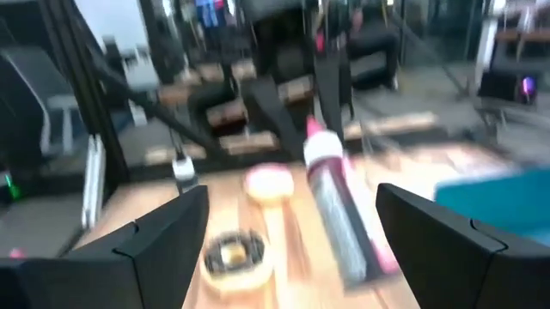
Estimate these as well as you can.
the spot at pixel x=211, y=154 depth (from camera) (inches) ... 21
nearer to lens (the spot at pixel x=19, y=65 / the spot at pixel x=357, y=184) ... spot at pixel x=357, y=184
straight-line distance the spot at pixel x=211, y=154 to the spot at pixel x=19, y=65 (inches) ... 86
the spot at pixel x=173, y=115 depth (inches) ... 20
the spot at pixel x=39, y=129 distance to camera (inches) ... 78
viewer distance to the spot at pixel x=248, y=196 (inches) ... 19
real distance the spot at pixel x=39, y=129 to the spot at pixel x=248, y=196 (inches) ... 88
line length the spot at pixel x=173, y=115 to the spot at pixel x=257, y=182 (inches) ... 8
